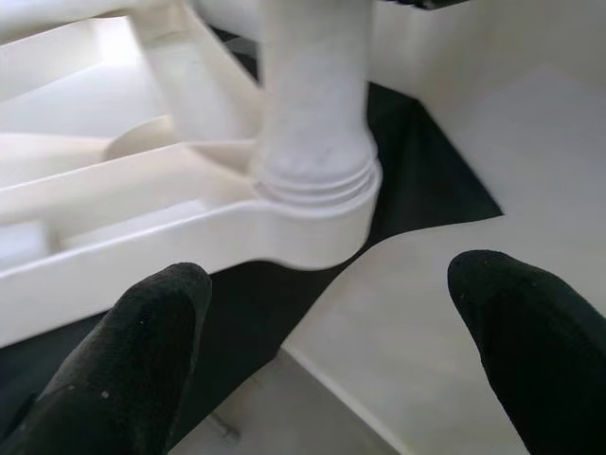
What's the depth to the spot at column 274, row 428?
0.88 metres
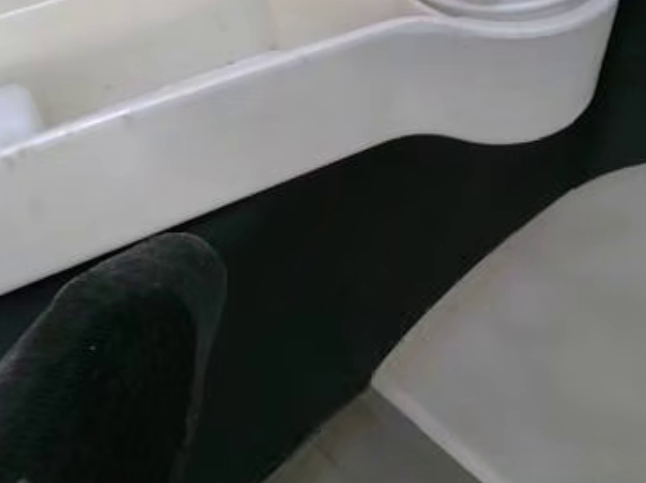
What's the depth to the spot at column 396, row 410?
1.00 metres
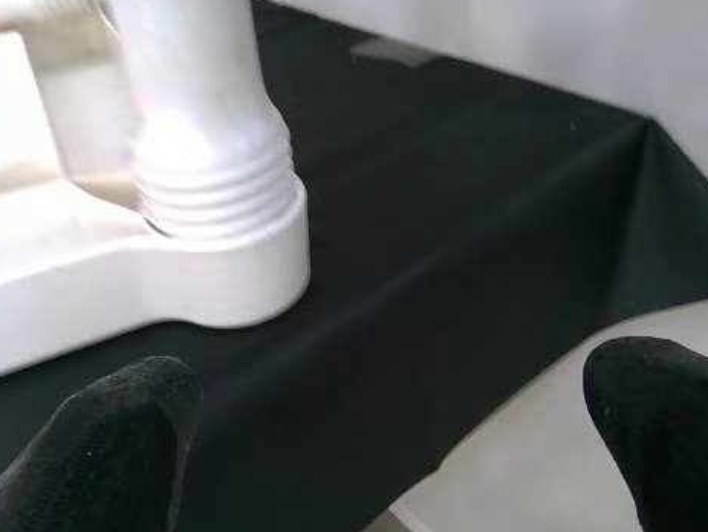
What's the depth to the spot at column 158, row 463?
0.08 metres
